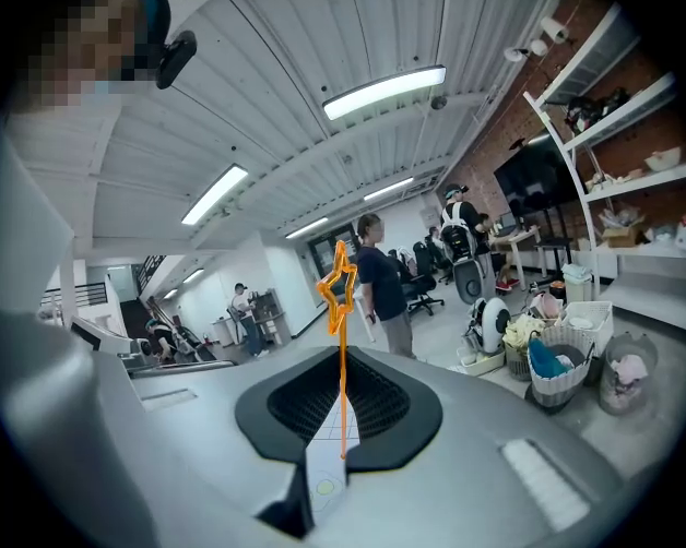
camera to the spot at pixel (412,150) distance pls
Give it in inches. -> Maybe 102.8 in.
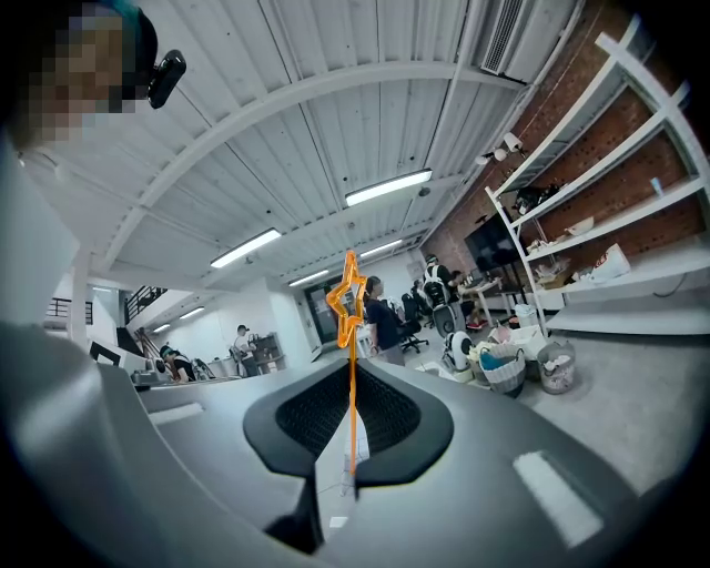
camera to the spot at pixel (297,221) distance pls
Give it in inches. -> Maybe 103.5 in.
